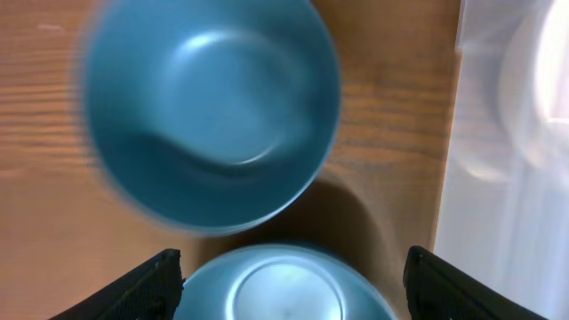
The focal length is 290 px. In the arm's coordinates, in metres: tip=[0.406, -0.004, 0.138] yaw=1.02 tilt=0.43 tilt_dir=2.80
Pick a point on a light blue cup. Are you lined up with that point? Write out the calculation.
Light blue cup: pixel (210, 75)
Where the gripper would land: (300, 194)
Error right in the image ≈ -0.075 m
Error up in the image ≈ 0.097 m
Image right, in the arm's axes = (cos(yaw), sin(yaw)) = (cos(1.02), sin(1.02)) = (0.523, 0.852)
Image up, in the arm's axes = (-sin(yaw), cos(yaw)) = (-0.852, 0.523)
Move = error right × image right + error up × image up = -0.075 × (0.523, 0.852) + 0.097 × (-0.852, 0.523) = (-0.122, -0.013) m
Target = tip + move = (0.406, -0.004) + (-0.122, -0.013) = (0.284, -0.017) m
Length of the move = √((-0.122)² + (-0.013)²) = 0.123 m
Lined up (within 0.02 m)? 0.123 ≥ 0.02, so no
